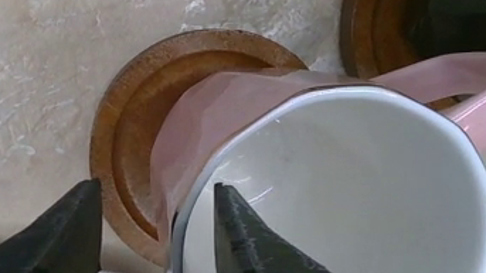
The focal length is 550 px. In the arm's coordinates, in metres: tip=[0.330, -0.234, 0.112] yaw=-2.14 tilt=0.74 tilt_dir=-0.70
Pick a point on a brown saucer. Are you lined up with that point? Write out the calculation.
Brown saucer: pixel (140, 96)
Going straight down, the gripper lands at: (138, 137)
Gap right in the image: about 0.001 m
Gap up in the image: about 0.017 m
Image right, in the arm's axes = (cos(yaw), sin(yaw)) = (cos(-2.14), sin(-2.14)) = (-0.539, -0.842)
Image up, in the arm's axes = (-sin(yaw), cos(yaw)) = (0.842, -0.539)
Move = gap right * image right + gap up * image up = 0.001 * (-0.539, -0.842) + 0.017 * (0.842, -0.539) = (0.014, -0.010) m
Goal = tip + move = (0.330, -0.234) + (0.014, -0.010) = (0.344, -0.244) m
Length of the move = sqrt(0.014^2 + (-0.010)^2) = 0.017 m
Lined up (within 0.02 m)? 0.017 < 0.02, so yes
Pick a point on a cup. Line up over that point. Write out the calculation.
Cup: pixel (370, 178)
Going straight down, the gripper lands at: (138, 137)
Gap right in the image: about 0.065 m
Gap up in the image: about 0.000 m
Image right, in the arm's axes = (cos(yaw), sin(yaw)) = (cos(-2.14), sin(-2.14)) = (-0.539, -0.842)
Image up, in the arm's axes = (-sin(yaw), cos(yaw)) = (0.842, -0.539)
Move = gap right * image right + gap up * image up = 0.065 * (-0.539, -0.842) + 0.000 * (0.842, -0.539) = (-0.035, -0.055) m
Goal = tip + move = (0.330, -0.234) + (-0.035, -0.055) = (0.295, -0.289) m
Length of the move = sqrt((-0.035)^2 + (-0.055)^2) = 0.065 m
Lined up before the move (within 0.02 m)? 0.065 >= 0.02, so no
